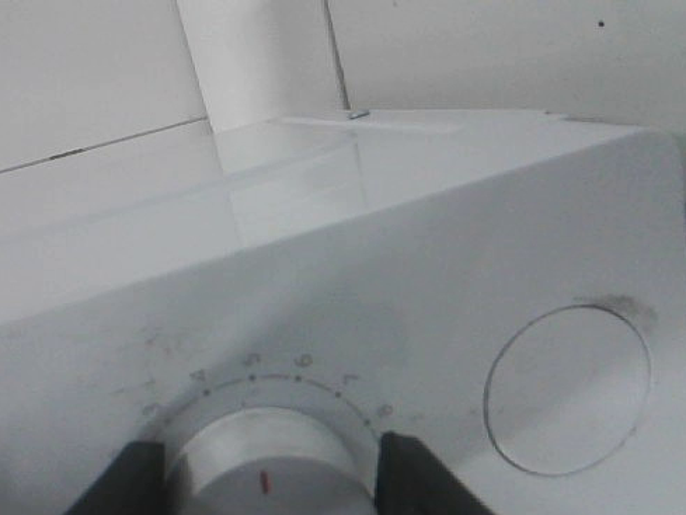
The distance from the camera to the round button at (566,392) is 14 centimeters.
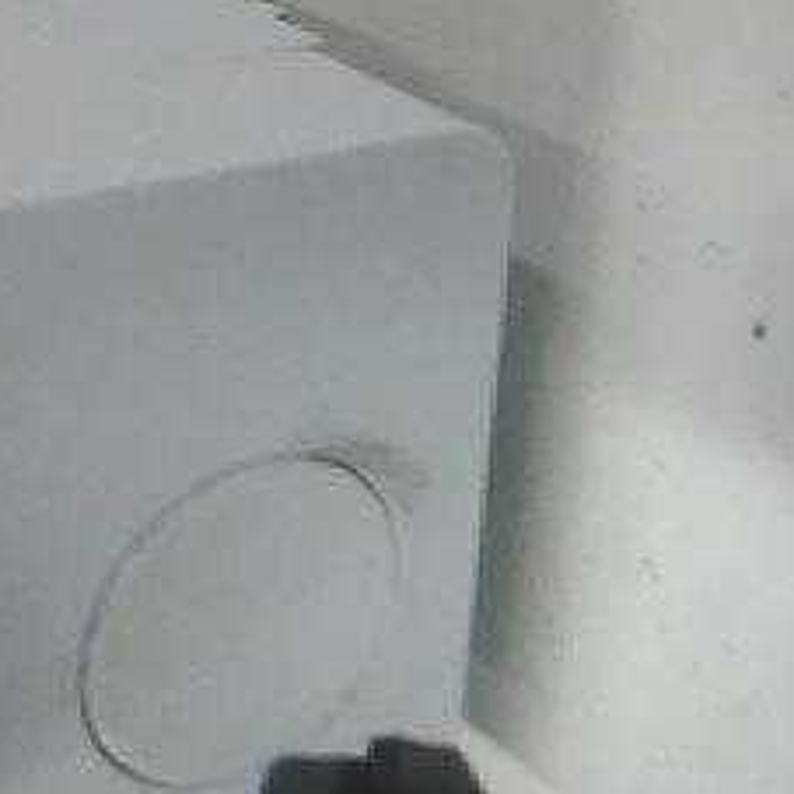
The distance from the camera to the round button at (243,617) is 16 centimeters.
